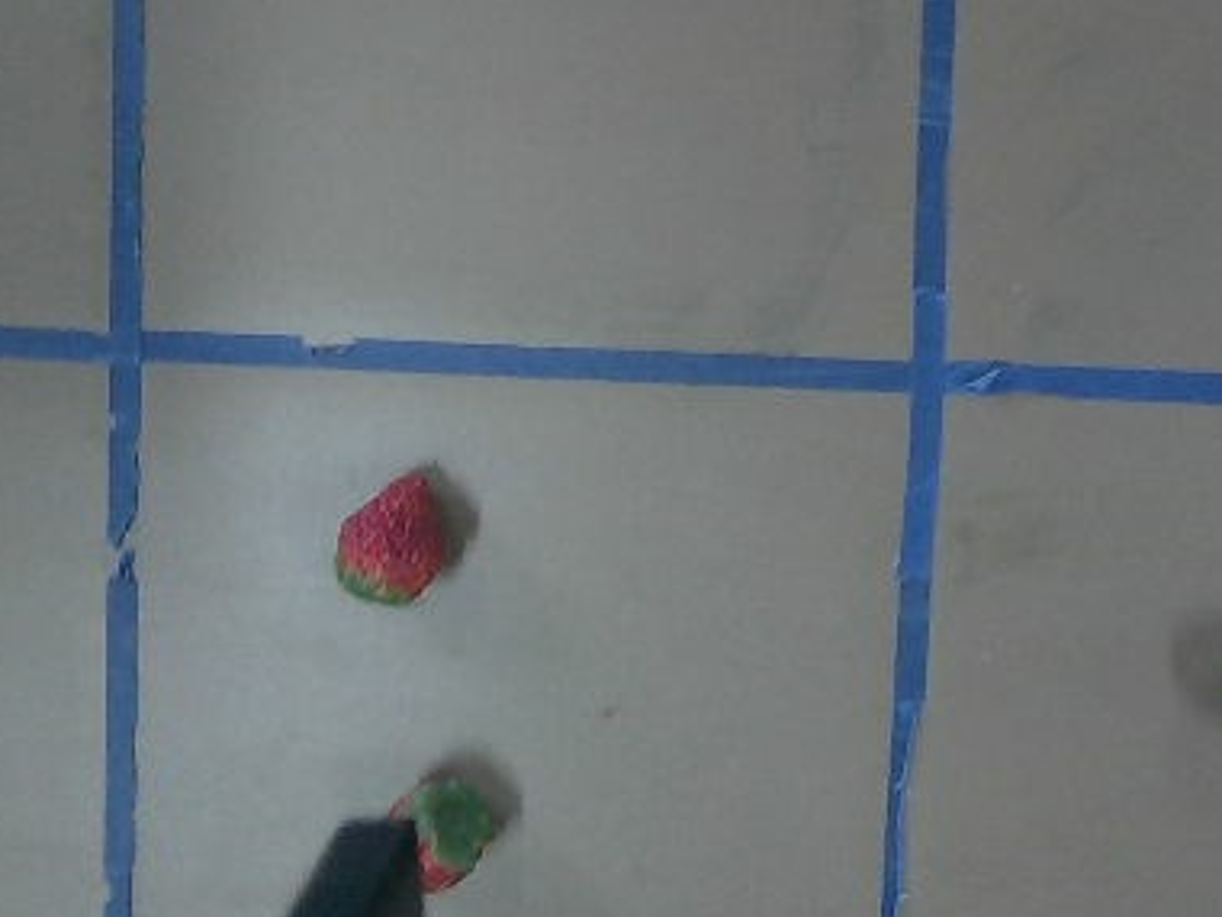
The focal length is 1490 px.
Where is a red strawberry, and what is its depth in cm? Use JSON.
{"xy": [387, 548], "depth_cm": 43.4}
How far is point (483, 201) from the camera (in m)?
0.449
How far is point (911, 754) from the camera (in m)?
0.461
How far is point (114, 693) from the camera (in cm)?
46.4
